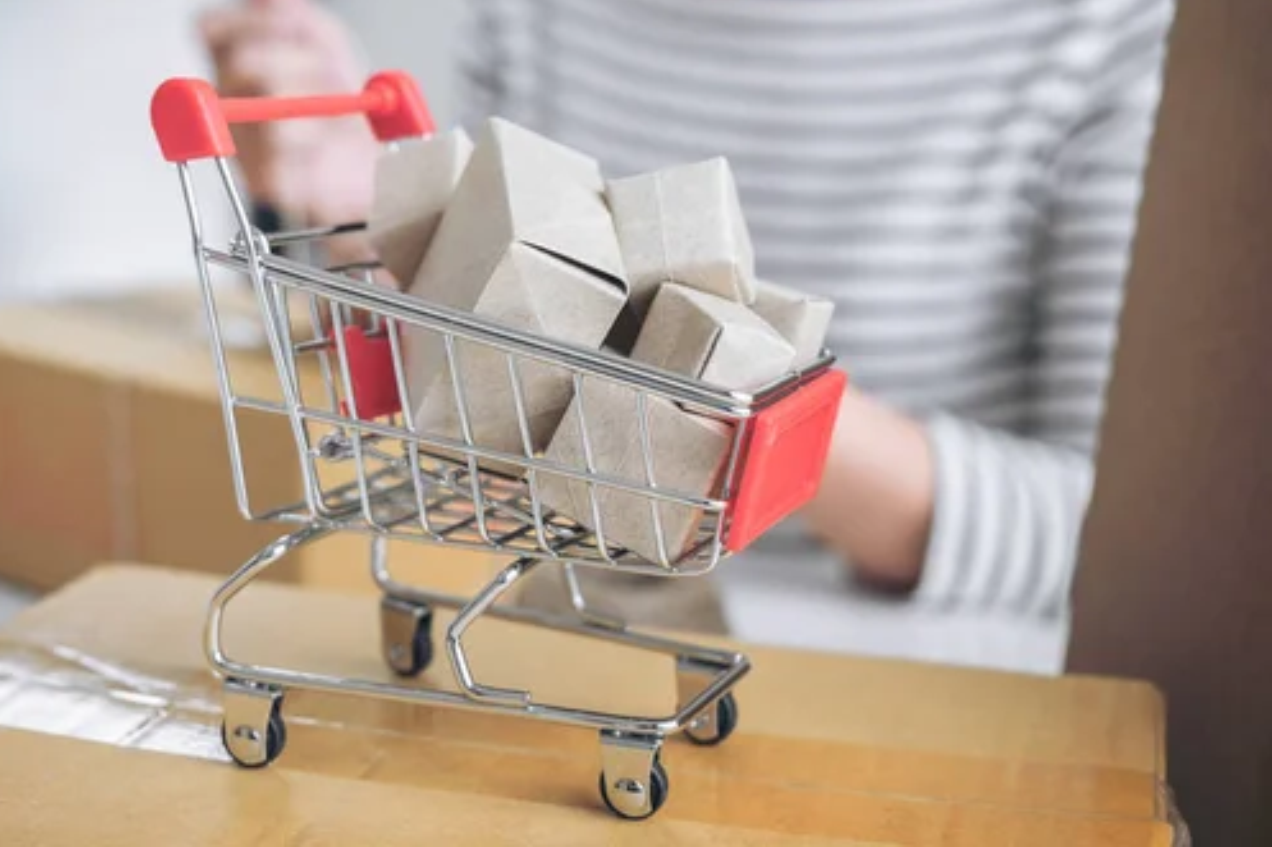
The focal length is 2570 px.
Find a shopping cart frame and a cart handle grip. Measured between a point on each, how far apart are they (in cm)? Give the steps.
Shopping cart frame: at (369, 500), depth ≈ 41.7 cm
Cart handle grip: at (216, 113), depth ≈ 40.3 cm
Difference in the image plane ≈ 6.6 cm
Depth difference = 41.7 - 40.3 = 1.4 cm
Distance = sqrt(difference in the image plane^2 + depth difference^2) = sqrt(6.6^2 + 1.4^2) = 6.7 cm
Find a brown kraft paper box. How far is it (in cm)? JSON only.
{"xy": [95, 443], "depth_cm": 65.3}
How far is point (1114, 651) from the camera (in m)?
0.481
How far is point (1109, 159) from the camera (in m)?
0.706
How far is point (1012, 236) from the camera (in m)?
0.750
